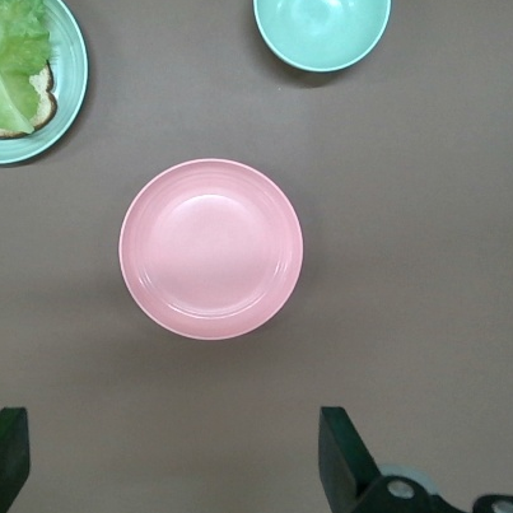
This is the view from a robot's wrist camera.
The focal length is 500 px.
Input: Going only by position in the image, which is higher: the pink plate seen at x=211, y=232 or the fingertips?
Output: the pink plate seen at x=211, y=232
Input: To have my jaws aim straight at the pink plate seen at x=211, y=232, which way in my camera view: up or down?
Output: up
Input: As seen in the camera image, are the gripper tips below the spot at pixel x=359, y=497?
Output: no
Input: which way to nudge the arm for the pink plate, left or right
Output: right
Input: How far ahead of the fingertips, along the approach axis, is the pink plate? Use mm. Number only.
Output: 393
